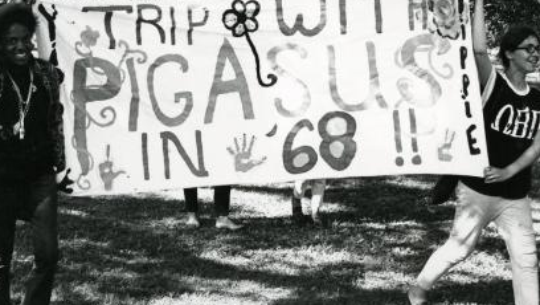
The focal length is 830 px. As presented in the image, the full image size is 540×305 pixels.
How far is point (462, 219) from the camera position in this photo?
5.05m

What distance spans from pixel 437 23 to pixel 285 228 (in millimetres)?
2820

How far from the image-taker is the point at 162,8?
18.5 feet

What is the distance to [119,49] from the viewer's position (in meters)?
5.54

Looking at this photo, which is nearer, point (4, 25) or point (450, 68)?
point (4, 25)

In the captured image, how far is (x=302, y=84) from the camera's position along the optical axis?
572 centimetres

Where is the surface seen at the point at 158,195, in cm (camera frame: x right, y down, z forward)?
(-125, 48, 929)

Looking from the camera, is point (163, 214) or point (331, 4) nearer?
point (331, 4)

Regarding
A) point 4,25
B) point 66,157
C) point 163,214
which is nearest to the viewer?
point 4,25

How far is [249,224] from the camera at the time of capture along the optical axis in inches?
310

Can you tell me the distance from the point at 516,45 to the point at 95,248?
385cm

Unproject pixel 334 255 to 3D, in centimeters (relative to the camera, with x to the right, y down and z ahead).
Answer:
(53, 85, 683)

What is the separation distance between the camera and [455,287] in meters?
6.07

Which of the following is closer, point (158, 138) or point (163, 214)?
point (158, 138)

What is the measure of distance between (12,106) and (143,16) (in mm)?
1454

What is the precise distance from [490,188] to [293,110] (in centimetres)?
146

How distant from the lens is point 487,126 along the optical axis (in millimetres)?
5094

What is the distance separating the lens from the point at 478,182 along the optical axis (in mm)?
5061

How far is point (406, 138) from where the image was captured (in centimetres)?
564

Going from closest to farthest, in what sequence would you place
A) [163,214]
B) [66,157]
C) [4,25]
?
[4,25] → [66,157] → [163,214]

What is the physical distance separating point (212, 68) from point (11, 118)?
5.40ft

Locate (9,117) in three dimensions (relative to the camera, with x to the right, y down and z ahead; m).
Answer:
(-1.39, -0.19, 4.42)

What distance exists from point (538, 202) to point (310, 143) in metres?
4.69
